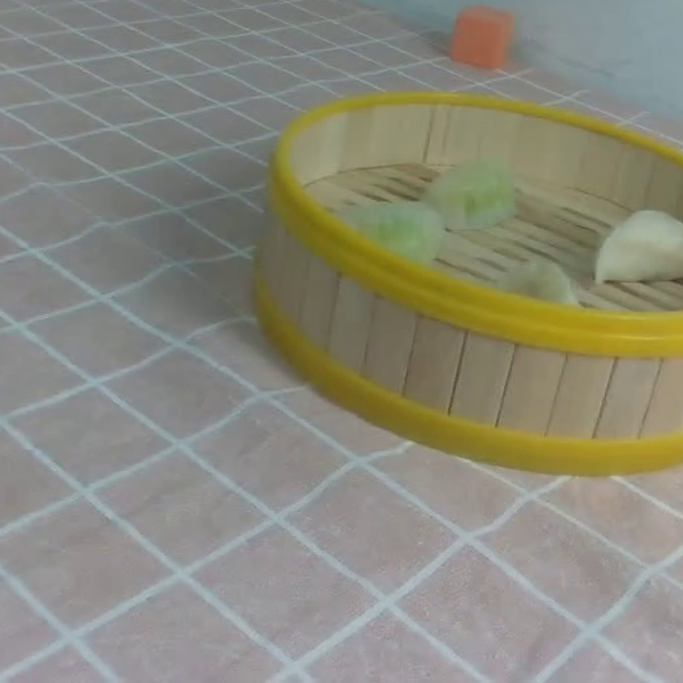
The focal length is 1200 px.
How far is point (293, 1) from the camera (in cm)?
99.9
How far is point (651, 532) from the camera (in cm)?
42.5
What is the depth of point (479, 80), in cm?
87.6
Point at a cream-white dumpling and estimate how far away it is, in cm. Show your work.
Location: (654, 249)
Edges: (653, 209), (655, 280)
Size in pixels = √((655 − 653)² + (280 − 209)²) = 71 px
Actual size ≈ 3.2 cm
Distance from the camera = focal length × actual size / size in pixels = 1200 × 3.2 / 71 = 54.1 cm
